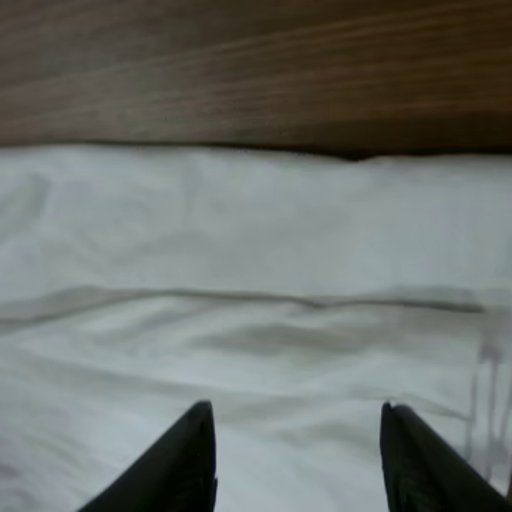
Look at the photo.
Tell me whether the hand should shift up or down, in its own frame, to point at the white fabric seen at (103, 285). down
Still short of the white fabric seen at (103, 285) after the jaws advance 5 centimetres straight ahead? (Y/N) Y
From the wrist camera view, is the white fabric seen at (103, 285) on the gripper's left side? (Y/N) Y
